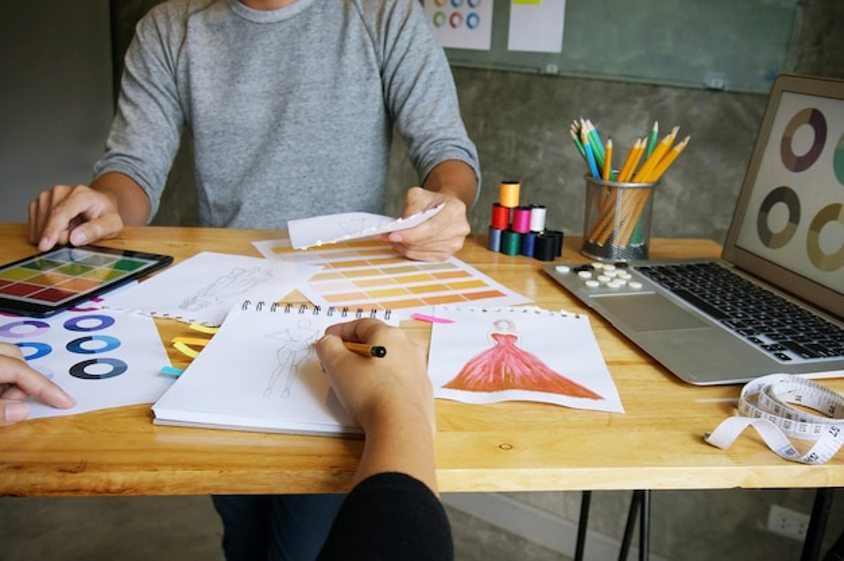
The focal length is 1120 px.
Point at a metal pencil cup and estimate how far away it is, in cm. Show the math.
Pixel: (616, 220)
Edge pixels: (614, 260), (619, 184)
Size in the image = √((619 - 614)² + (260 - 184)²) = 76 px
Real size ≈ 8.8 cm
Depth = focal length · real size / size in the image = 1120 · 8.8 / 76 = 129.7 cm
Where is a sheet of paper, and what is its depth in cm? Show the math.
Pixel: (388, 277)
Edge pixels: (256, 247), (529, 301)
Size in the image = √((529 - 256)² + (301 - 247)²) = 278 px
Real size ≈ 29.2 cm
Depth = focal length · real size / size in the image = 1120 · 29.2 / 278 = 117.6 cm
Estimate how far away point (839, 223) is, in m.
1.109
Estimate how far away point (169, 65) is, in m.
1.528
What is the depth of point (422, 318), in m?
1.068
